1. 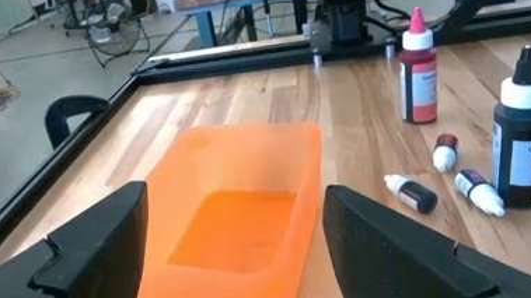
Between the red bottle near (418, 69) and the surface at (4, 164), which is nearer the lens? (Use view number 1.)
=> red bottle near (418, 69)
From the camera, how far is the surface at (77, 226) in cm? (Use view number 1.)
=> 7.6
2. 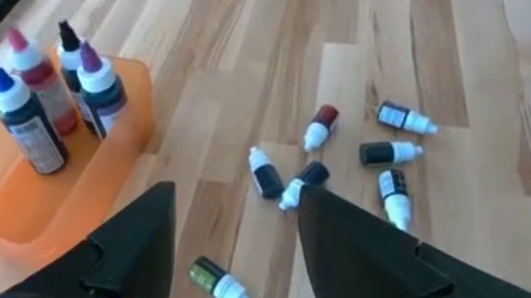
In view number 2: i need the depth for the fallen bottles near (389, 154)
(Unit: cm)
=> 38.7
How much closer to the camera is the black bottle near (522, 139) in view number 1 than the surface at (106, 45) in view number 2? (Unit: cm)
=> 16.6
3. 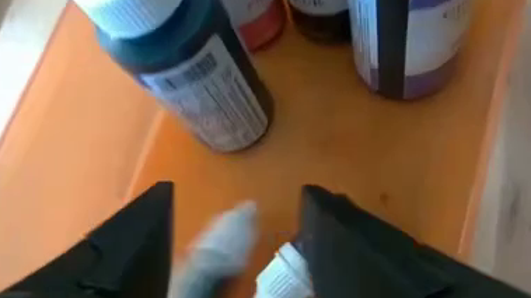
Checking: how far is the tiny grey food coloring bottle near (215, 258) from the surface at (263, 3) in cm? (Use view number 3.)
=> 9.4
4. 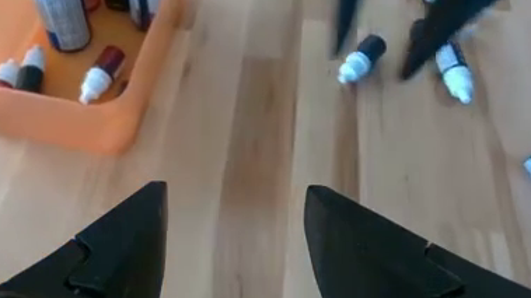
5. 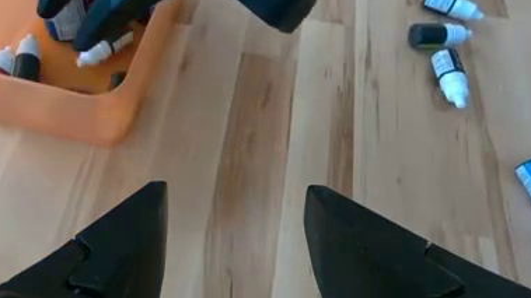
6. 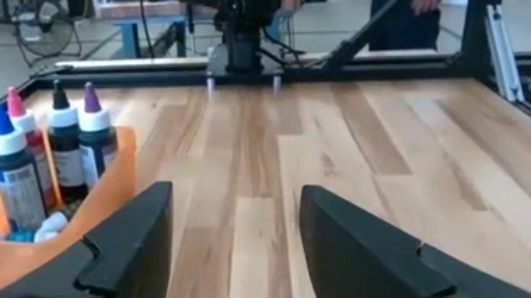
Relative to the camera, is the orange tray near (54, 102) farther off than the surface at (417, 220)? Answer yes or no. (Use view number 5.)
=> no
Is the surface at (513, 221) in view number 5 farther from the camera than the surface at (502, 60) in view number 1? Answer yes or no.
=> no
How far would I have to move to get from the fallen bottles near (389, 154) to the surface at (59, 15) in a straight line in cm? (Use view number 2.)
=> 43.0
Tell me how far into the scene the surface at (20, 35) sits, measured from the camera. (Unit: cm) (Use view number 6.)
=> 385.7
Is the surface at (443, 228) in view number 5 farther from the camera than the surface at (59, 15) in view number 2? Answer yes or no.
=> no
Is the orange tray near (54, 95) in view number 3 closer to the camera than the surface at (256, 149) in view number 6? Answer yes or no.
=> yes
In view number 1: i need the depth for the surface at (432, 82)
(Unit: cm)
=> 48.7
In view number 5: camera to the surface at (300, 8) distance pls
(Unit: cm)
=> 20.2
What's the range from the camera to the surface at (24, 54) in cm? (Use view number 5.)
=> 29.9
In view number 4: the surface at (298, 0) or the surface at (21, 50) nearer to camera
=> surface at (21, 50)
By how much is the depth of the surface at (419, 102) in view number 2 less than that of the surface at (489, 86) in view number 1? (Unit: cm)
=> 12.6
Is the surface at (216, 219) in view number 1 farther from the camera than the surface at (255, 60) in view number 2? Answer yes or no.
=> no
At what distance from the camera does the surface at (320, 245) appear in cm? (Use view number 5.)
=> 10.0
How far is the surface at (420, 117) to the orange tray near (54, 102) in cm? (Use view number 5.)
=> 25.3
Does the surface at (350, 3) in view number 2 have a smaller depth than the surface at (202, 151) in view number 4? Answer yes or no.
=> no
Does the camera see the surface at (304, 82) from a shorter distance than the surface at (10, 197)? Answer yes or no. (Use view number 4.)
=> no
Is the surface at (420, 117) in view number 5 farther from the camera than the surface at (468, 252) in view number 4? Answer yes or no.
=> yes
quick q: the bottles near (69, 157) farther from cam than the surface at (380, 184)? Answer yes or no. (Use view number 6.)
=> no
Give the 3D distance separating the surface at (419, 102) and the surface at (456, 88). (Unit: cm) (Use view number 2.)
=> 4.1
